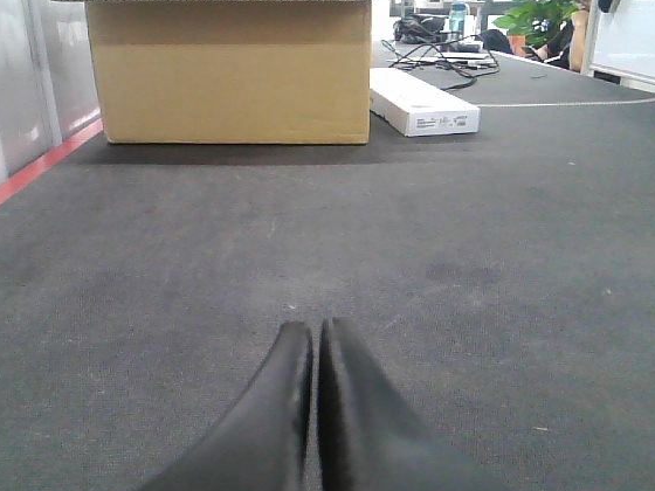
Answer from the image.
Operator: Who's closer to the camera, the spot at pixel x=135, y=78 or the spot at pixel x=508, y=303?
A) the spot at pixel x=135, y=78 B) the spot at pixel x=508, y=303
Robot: B) the spot at pixel x=508, y=303
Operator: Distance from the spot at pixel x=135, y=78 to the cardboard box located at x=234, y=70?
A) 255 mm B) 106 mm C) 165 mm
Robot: C) 165 mm
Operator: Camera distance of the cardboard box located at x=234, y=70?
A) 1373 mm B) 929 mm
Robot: B) 929 mm
